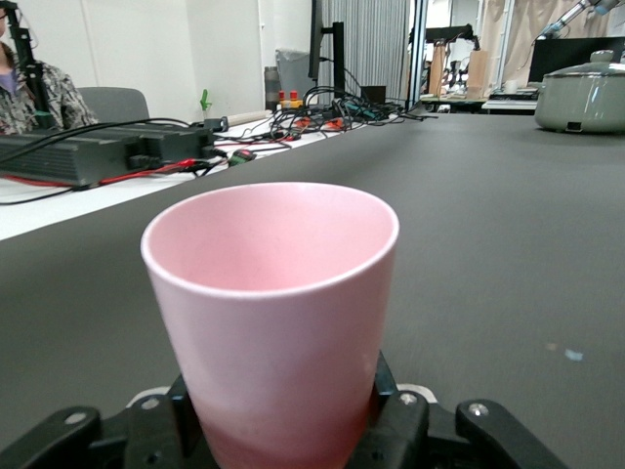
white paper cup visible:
No
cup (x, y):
x=273, y=323
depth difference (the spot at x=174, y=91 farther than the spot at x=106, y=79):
43 cm
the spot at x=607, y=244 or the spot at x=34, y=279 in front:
The spot at x=34, y=279
